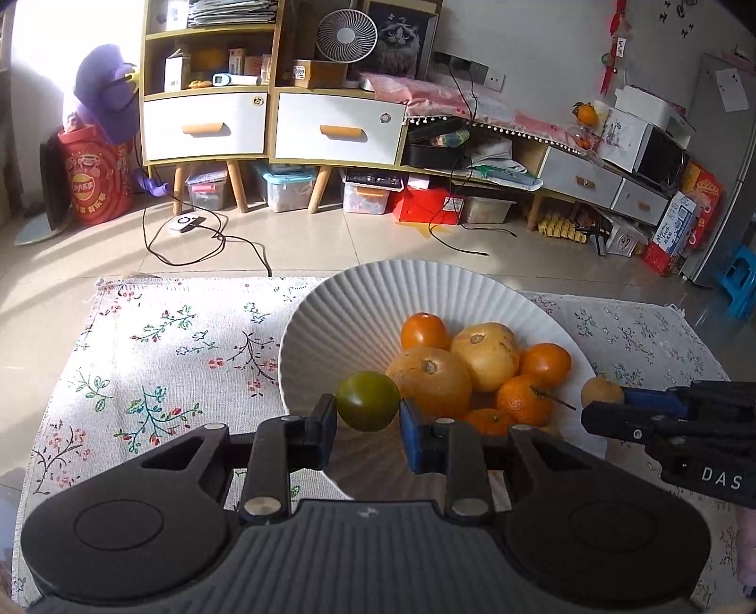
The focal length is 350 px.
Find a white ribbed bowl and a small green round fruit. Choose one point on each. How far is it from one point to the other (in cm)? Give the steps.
White ribbed bowl: pixel (331, 311), depth ~ 21.5 cm
Small green round fruit: pixel (367, 401), depth ~ 13.9 cm
Offset across the image ~ 4.4 cm
Depth offset = 21.5 - 13.9 = 7.6 cm
Total distance = sqrt(offset across the image**2 + depth offset**2) = sqrt(4.4**2 + 7.6**2) = 8.8 cm
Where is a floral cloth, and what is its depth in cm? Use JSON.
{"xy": [166, 353], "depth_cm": 20.0}
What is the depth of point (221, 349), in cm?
21.2
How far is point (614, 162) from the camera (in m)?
1.11
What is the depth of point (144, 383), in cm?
18.2
